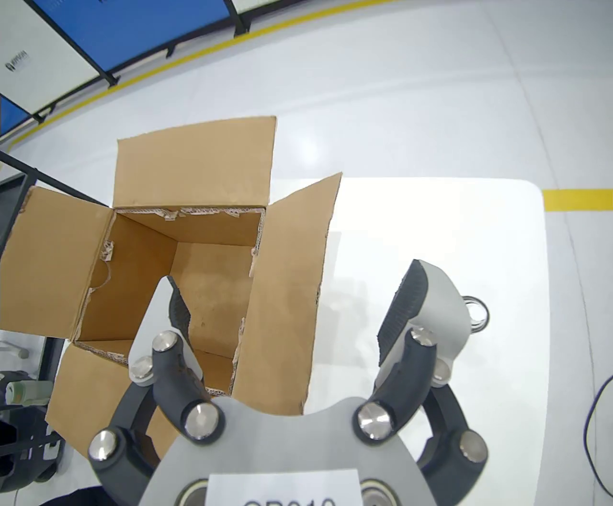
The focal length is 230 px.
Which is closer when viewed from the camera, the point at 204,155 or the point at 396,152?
the point at 204,155

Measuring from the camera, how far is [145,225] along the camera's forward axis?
452 mm

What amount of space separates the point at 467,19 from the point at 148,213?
1.985m

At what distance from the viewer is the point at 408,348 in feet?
0.232

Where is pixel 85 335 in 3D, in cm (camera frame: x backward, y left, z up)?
(-36.2, 35.3, -14.6)

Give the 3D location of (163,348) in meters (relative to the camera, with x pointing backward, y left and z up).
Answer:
(-0.076, 0.046, -0.034)

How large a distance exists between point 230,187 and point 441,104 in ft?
4.207

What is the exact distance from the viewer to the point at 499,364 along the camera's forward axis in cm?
30.0

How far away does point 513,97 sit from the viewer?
100.6cm

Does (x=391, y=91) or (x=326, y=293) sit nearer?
(x=326, y=293)

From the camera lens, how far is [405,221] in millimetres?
396

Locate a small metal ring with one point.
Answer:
(476, 313)

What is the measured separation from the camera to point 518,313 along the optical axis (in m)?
0.311

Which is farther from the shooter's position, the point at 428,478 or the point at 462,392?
the point at 462,392

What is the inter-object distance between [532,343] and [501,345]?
4.2cm

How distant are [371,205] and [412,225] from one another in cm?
8.0

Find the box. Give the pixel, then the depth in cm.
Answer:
(192, 163), 34.2 cm

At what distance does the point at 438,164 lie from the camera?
100.7cm

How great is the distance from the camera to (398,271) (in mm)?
375
